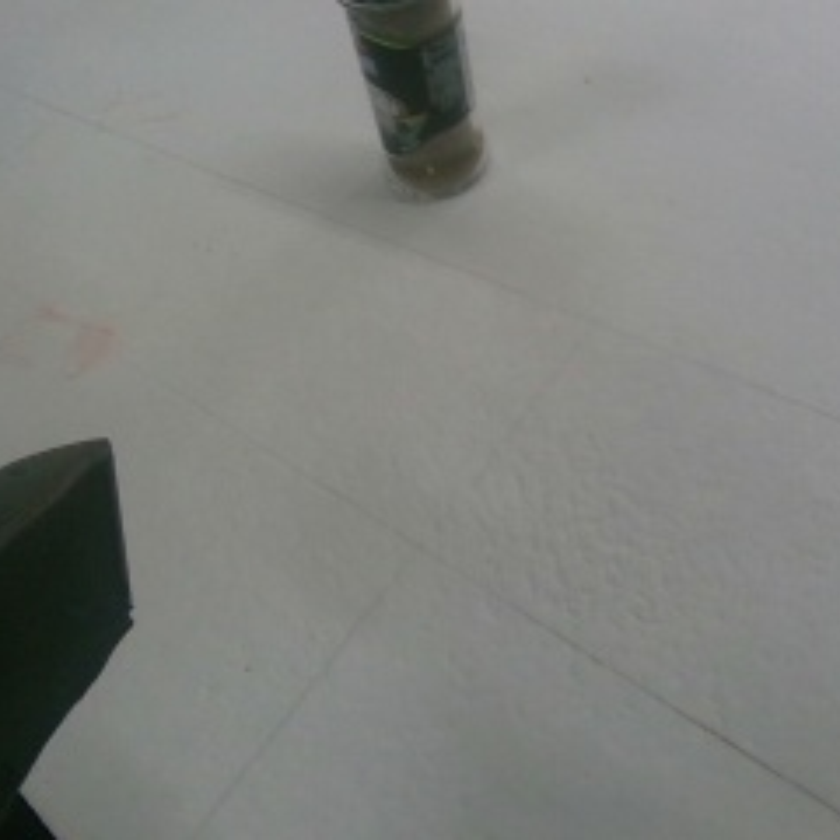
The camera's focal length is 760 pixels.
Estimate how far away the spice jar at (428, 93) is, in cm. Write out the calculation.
True size ≈ 3.5 cm
Edges: (369, 104), (469, 86)
Size in pixels = √((469 - 369)² + (104 - 86)²) = 102 px
Distance from the camera = focal length × true size / size in pixels = 760 × 3.5 / 102 = 26.1 cm
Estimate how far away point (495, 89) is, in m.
0.324
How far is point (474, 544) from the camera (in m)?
0.204
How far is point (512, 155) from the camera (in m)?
0.295
